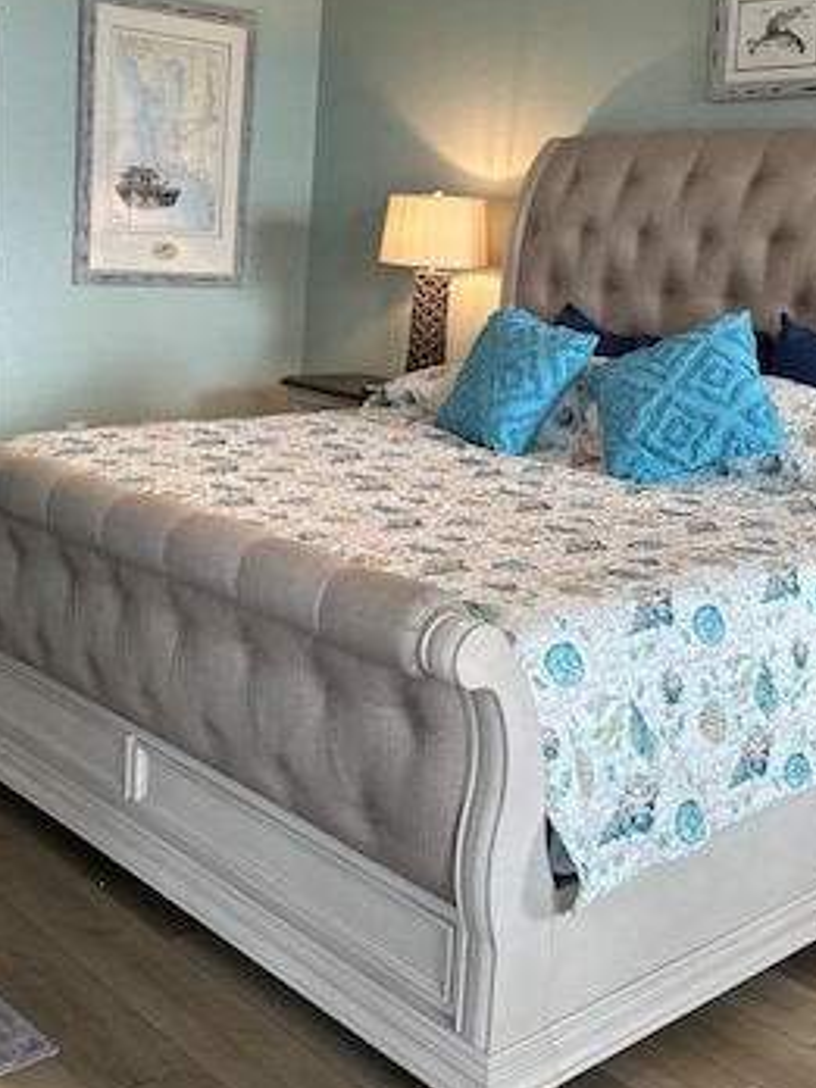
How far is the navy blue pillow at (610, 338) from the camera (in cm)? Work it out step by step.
Edges: (562, 307), (654, 344)
Physical size ≈ 29.3 cm
Size in pixels = √((654 − 562)² + (344 − 307)²) = 99 px
Focal length ≈ 1390 px
Depth = focal length × physical size / size in pixels = 1390 × 29.3 / 99 = 411.4 cm
